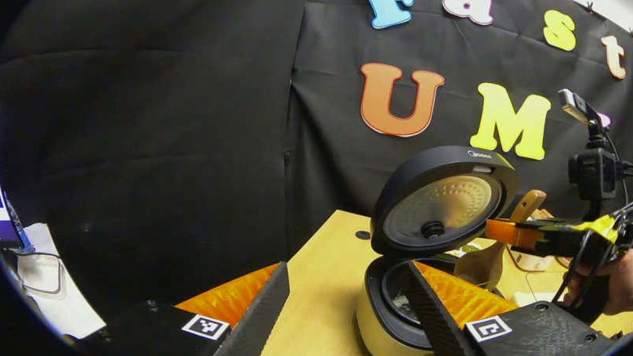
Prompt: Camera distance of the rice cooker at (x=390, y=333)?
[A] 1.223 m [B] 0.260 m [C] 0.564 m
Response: [B]

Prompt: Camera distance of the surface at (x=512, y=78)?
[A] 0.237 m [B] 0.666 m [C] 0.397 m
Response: [B]

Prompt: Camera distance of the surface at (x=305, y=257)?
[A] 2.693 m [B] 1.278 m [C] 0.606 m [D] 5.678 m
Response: [C]

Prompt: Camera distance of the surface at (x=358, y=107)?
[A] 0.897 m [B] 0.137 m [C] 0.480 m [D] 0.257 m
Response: [A]

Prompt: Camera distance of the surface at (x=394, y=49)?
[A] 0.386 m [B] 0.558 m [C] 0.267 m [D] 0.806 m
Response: [D]

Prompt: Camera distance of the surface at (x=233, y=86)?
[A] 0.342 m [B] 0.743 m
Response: [B]

